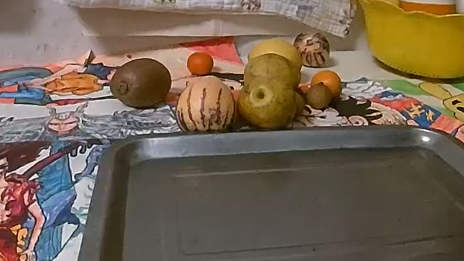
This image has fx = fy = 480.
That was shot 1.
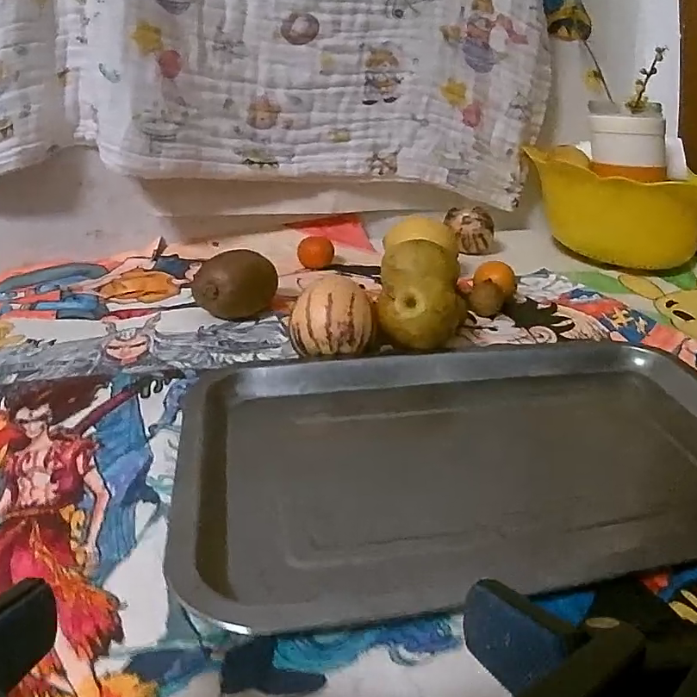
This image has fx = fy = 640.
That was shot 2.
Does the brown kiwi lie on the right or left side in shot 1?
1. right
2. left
2. left
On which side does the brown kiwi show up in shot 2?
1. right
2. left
2. left
